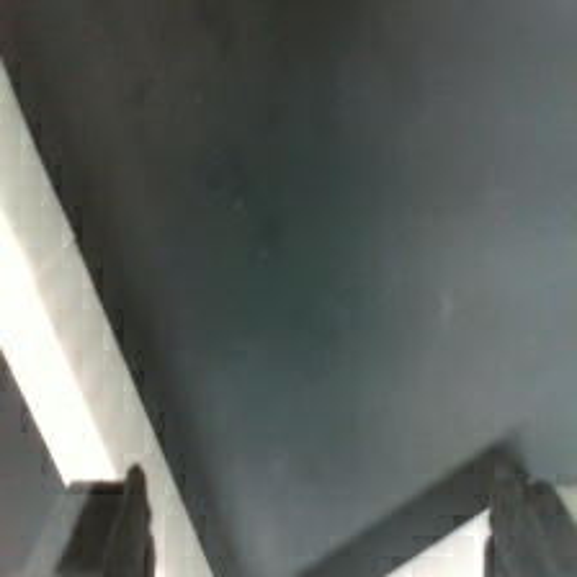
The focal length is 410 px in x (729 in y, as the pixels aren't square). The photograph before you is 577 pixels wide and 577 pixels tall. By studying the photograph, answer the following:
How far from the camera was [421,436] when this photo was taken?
0.18 metres

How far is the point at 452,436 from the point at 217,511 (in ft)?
0.36

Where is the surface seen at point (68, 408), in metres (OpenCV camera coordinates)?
(-0.077, 0.024, 0.139)

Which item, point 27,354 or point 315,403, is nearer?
point 27,354

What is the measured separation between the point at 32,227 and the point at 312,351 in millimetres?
108

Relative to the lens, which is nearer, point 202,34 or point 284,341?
point 202,34

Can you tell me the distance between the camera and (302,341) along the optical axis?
0.18 m

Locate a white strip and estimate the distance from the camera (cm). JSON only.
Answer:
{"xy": [52, 284], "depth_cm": 13.7}

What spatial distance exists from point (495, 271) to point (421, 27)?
65mm

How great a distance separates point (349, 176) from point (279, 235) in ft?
0.10

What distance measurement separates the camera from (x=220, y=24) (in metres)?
0.15

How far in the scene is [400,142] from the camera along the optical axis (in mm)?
158

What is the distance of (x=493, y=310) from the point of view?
0.17 meters

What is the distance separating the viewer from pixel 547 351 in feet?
0.57

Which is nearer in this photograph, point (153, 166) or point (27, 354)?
point (27, 354)

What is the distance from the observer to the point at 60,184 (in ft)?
0.54

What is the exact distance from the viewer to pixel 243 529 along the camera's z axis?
0.645ft

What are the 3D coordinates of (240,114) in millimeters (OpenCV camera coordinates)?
(-20, -37, 158)
